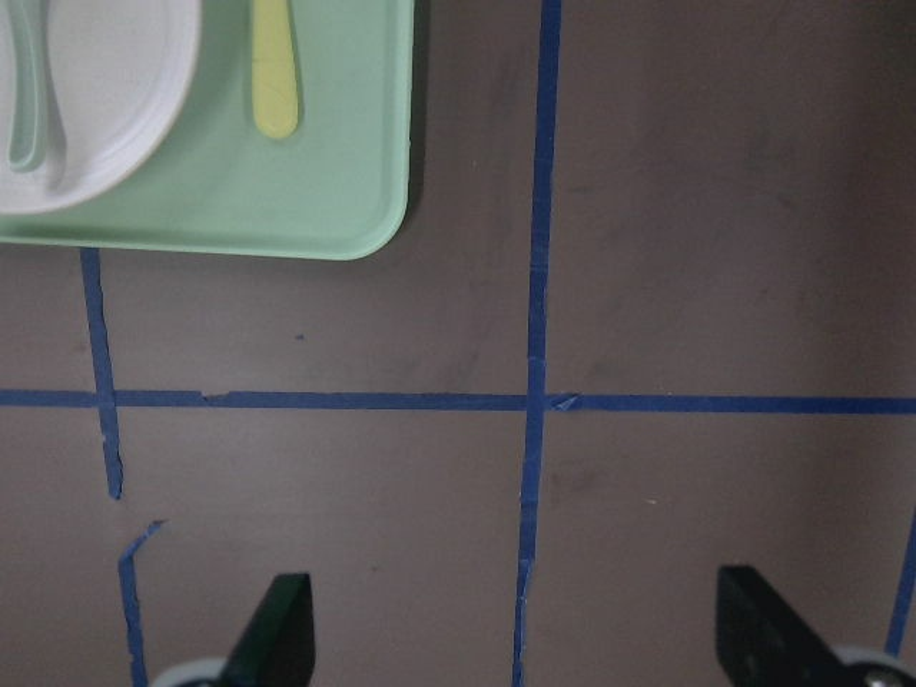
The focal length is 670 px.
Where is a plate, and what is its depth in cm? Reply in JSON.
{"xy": [100, 85], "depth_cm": 33.1}
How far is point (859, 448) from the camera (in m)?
0.39
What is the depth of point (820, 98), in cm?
34.0
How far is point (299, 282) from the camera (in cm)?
36.1
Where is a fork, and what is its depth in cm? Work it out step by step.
Location: (271, 73)
Endpoints: (252, 70), (296, 70)
Apparent size = 296 − 252 = 44 px
Physical size ≈ 2.2 cm
Distance = focal length × physical size ÷ apparent size = 670 × 2.2 ÷ 44 = 33.5 cm
